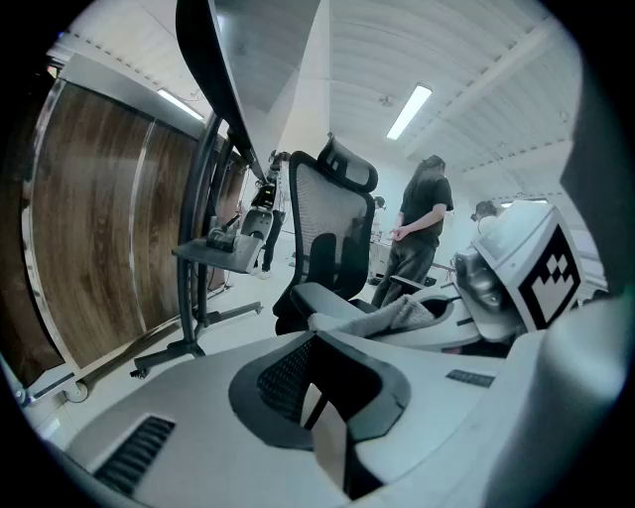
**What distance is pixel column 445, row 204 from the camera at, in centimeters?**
roughly 79.9 cm

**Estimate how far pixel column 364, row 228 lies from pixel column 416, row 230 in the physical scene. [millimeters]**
roughly 493 mm

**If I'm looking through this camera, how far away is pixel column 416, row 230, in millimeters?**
roughly 920 mm

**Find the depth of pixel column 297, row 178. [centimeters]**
roughly 47.3 cm

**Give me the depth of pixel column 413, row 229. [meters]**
roughly 0.914 m

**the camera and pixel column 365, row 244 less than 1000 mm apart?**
yes

